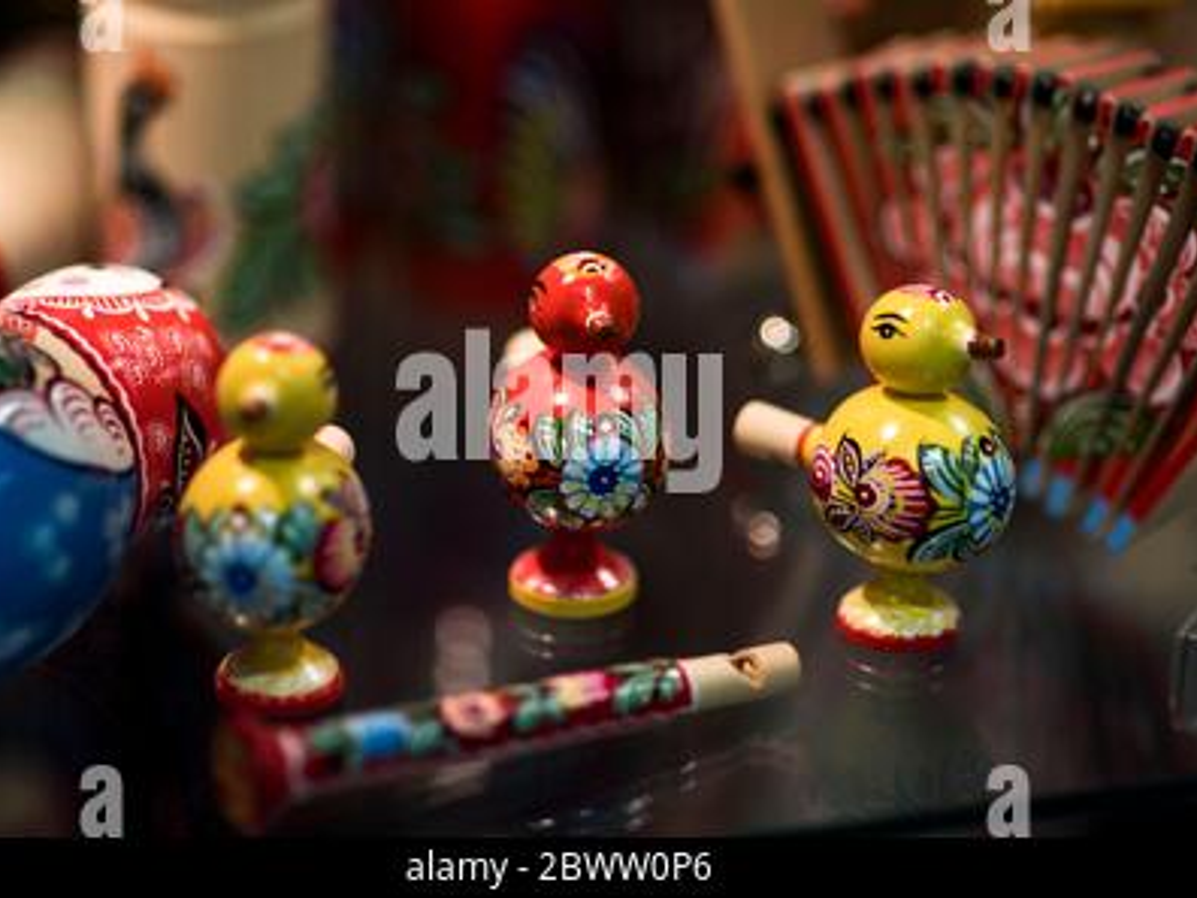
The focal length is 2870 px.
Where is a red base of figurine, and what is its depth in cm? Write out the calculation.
Location: (572, 579)
Opposite edges: (509, 575), (636, 579)
Size in the image = √((636 − 509)² + (579 − 575)²) = 127 px
Real size ≈ 2.9 cm
Distance from the camera = focal length × real size ÷ size in the image = 2870 × 2.9 ÷ 127 = 65.5 cm
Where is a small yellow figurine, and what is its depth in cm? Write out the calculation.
Location: (276, 524)
Opposite edges: (276, 334), (276, 712)
Size in the image = 712 − 334 = 378 px
Real size ≈ 7.5 cm
Distance from the camera = focal length × real size ÷ size in the image = 2870 × 7.5 ÷ 378 = 56.9 cm
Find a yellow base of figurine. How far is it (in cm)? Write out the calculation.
Location: (899, 615)
Opposite edges: (838, 612), (959, 618)
Size in the image = √((959 − 838)² + (618 − 612)²) = 121 px
Real size ≈ 2.7 cm
Distance from the camera = focal length × real size ÷ size in the image = 2870 × 2.7 ÷ 121 = 64.0 cm
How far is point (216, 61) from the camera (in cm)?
75.6
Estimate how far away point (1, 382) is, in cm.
57.3
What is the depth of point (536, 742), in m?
0.579
